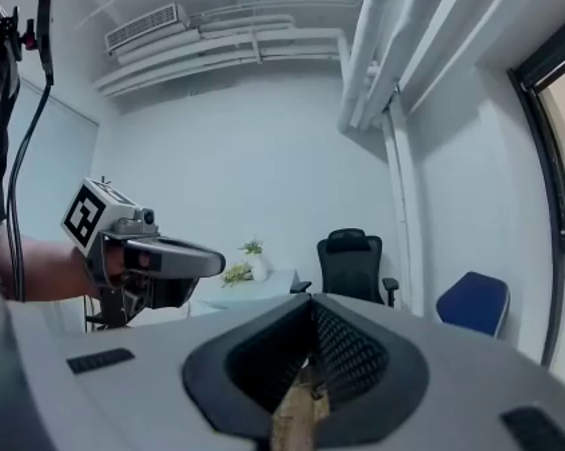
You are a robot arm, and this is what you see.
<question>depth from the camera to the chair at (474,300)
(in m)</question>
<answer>~0.579 metres</answer>
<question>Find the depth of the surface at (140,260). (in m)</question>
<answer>~0.198 metres</answer>
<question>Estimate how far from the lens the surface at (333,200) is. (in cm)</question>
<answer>~163.3 centimetres</answer>
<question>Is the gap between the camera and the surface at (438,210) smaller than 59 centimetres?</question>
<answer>No</answer>
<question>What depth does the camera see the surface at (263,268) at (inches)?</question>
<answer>~56.0 inches</answer>
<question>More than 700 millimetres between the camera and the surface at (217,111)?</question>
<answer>Yes</answer>
